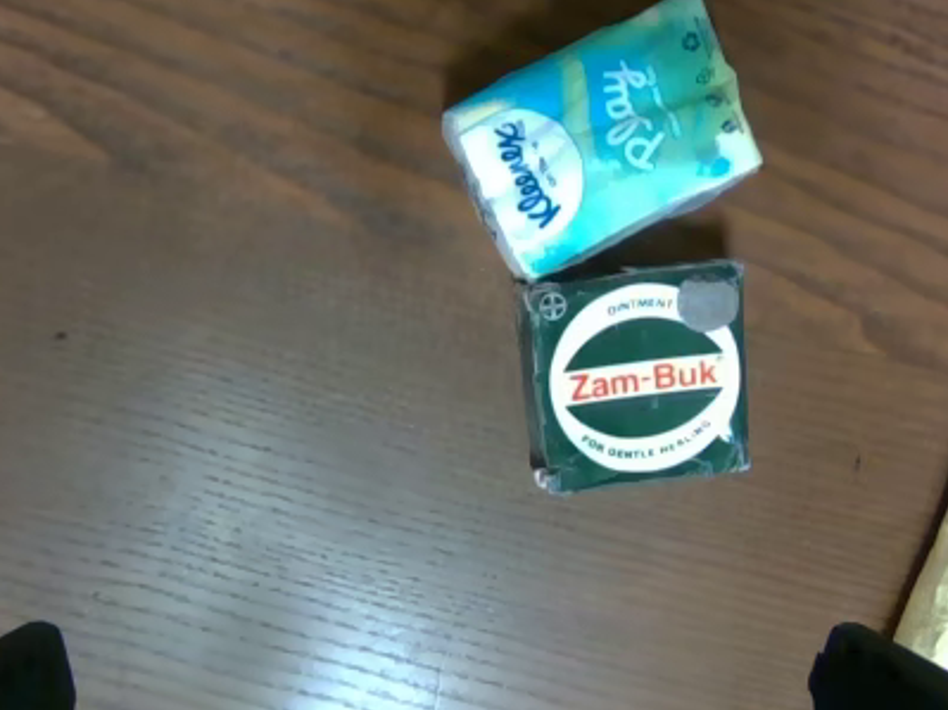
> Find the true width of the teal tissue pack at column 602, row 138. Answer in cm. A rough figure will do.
5 cm.
